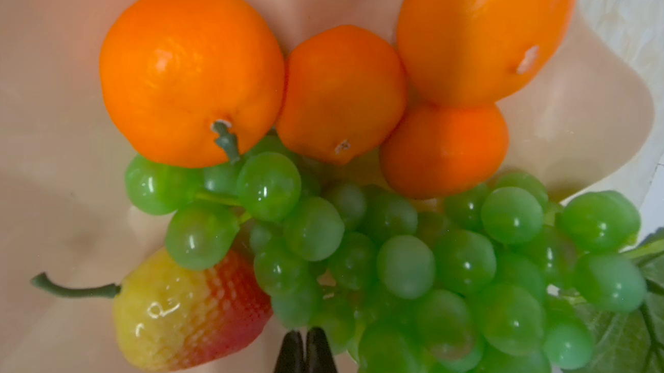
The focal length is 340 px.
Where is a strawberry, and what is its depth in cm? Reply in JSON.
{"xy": [188, 317], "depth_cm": 10.1}
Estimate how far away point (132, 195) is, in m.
0.095
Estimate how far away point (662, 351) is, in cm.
11.4
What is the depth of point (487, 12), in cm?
8.0
